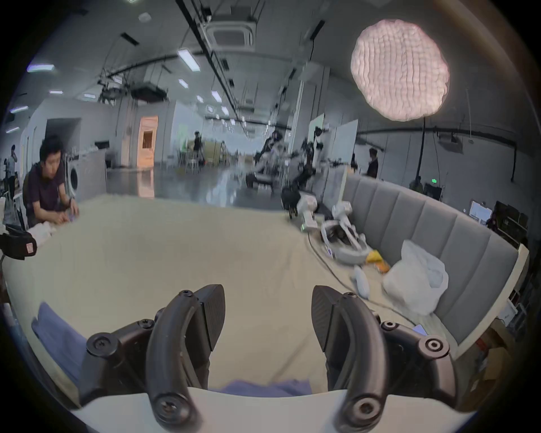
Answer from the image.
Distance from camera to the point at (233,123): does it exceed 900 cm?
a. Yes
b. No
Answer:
b.
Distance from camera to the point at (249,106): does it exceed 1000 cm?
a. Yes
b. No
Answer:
b.
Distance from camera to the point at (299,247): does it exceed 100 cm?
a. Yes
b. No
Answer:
b.
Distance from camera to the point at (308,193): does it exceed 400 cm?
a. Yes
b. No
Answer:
b.
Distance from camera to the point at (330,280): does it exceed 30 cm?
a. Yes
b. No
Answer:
a.
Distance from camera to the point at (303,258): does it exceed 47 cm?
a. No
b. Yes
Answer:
b.
